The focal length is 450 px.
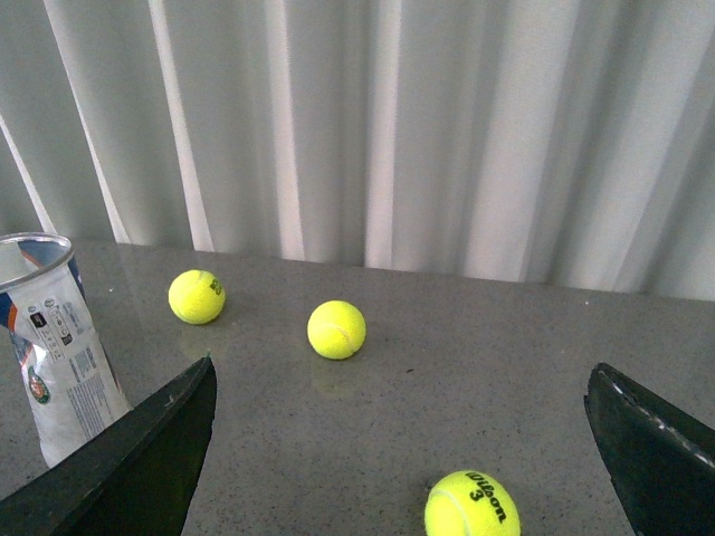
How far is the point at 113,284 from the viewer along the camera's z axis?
2.166 feet

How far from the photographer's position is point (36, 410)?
327 millimetres

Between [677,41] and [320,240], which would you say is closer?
[677,41]

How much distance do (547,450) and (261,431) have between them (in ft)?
0.900

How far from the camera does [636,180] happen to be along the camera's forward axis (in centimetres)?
59.5

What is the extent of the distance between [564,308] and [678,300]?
18.5 cm

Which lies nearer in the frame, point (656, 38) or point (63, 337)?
point (63, 337)

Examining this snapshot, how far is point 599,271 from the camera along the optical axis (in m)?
0.677

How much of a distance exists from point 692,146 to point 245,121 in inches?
24.02

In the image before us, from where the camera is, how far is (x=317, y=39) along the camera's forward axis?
562 mm

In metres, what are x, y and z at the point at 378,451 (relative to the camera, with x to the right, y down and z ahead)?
(0.019, 0.167, 0.415)

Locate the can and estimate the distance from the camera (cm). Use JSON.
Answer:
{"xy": [56, 359], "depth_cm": 30.6}

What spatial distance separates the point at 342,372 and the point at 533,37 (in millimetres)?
453

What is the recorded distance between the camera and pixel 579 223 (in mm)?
666

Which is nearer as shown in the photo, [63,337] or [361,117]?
[63,337]

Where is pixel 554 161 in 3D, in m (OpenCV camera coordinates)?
(0.270, -0.154, 0.608)

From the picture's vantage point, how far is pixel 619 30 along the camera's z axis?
0.529 meters

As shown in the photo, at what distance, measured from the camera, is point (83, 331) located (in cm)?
31.9
